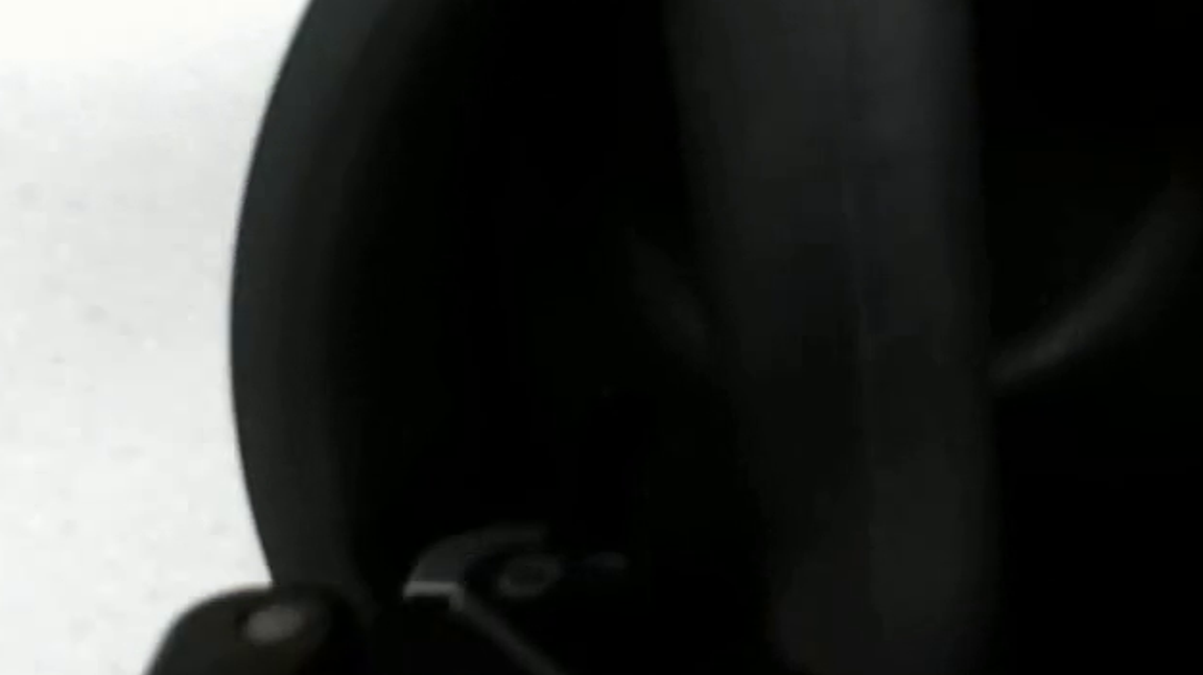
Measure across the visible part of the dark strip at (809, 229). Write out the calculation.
Real size ≈ 2.5 cm
Opposite edges: (697, 235), (979, 220)
Size in pixels = sqrt((979 - 697)^2 + (235 - 220)^2) = 282 px
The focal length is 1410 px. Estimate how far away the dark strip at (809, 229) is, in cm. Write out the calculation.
Distance = focal length * real size / size in pixels = 1410 * 2.5 / 282 = 12.5 cm
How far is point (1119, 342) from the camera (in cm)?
26.9
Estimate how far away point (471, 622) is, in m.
0.11
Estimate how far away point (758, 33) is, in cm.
11.6
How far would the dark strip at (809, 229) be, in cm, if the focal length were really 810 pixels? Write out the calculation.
Distance = focal length * real size / size in pixels = 810 * 2.5 / 282 = 7.2 cm
